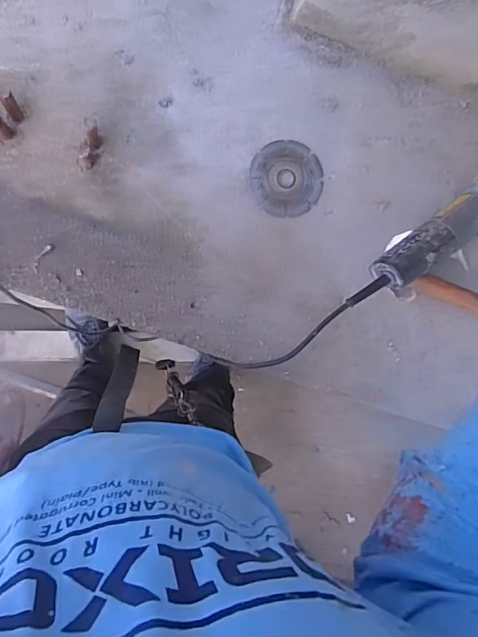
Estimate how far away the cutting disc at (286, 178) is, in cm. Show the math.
Edges: (289, 139), (289, 218)
Physical size ≈ 10.9 cm
Size in the image = 218 − 139 = 79 px
Focal length ≈ 460 px
Distance from the camera = focal length × physical size ÷ size in the image = 460 × 10.9 ÷ 79 = 63.5 cm
